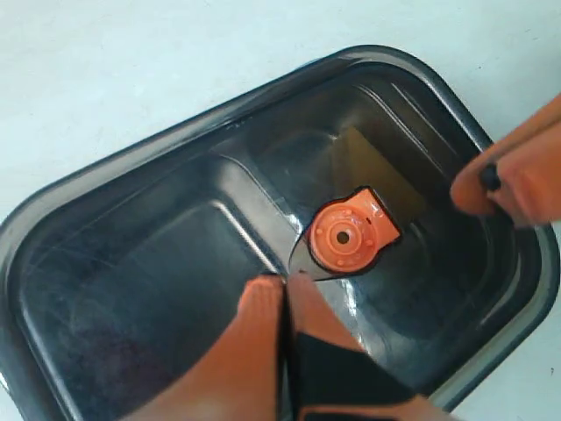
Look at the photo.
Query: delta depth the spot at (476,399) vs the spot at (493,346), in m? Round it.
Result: 0.04
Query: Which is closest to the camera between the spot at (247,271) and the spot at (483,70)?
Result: spot at (247,271)
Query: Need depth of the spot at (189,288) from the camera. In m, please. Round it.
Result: 0.23
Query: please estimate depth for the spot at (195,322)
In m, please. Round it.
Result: 0.23
